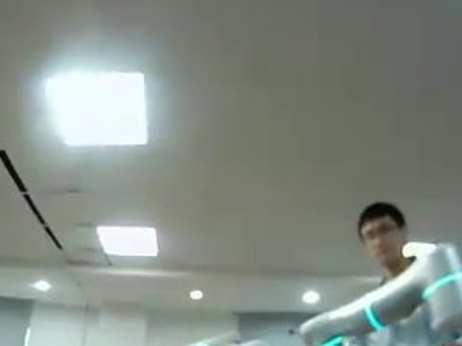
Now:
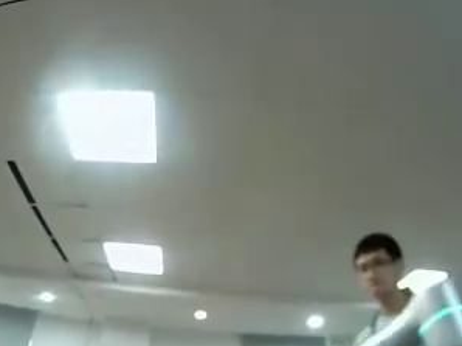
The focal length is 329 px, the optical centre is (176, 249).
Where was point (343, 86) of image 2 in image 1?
[333, 62]
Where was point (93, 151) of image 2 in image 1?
[84, 135]
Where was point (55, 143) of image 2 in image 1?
[45, 130]
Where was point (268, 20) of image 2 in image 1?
out of view
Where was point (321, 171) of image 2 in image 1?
[313, 147]
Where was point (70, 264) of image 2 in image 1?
[64, 251]
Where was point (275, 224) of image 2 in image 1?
[268, 201]
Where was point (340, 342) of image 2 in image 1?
hidden
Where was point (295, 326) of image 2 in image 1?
[291, 302]
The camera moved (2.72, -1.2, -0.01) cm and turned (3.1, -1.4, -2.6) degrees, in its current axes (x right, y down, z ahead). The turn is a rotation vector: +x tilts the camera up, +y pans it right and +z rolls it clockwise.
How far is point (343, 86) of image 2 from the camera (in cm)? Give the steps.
In image 1: (333, 62)
Lens distortion: too large to triangulate
Depth ≈ 151.6 cm
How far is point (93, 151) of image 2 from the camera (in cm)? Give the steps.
In image 1: (84, 135)
Lens distortion: too large to triangulate
Depth ≈ 213.0 cm
